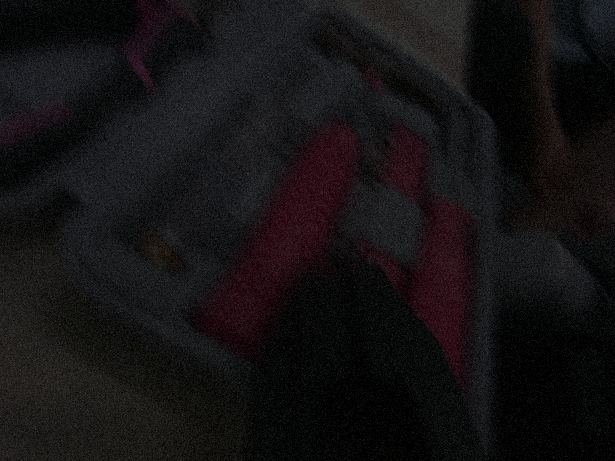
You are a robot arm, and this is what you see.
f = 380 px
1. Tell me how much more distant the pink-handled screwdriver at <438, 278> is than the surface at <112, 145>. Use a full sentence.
With the surface at <112, 145> set to zero depth, the pink-handled screwdriver at <438, 278> sits at 2.5 cm.
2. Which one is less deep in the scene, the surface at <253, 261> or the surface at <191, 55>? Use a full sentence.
Measured from the camera, the closer of the surface at <253, 261> and the surface at <191, 55> is the surface at <253, 261>.
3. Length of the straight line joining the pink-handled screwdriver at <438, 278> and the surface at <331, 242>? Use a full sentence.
The surface at <331, 242> lies at a distance from the pink-handled screwdriver at <438, 278> of about 3.9 cm.
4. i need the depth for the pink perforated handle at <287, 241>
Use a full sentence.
The distance from the camera to the pink perforated handle at <287, 241> is 11.0 cm.
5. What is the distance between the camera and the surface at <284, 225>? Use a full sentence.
The estimated depth of the surface at <284, 225> from the camera is 11.4 cm.
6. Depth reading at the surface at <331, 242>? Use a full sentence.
The distance from the camera to the surface at <331, 242> comes out to 12.8 cm.
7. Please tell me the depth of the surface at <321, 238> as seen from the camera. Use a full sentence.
The z-distance from the camera to the surface at <321, 238> is 11.8 cm.
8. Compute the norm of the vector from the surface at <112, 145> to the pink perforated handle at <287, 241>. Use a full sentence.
As the crow flies, the surface at <112, 145> to the pink perforated handle at <287, 241> is 5.6 cm.
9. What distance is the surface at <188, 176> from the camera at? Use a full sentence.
The distance between the lens and the surface at <188, 176> is 11.2 cm.
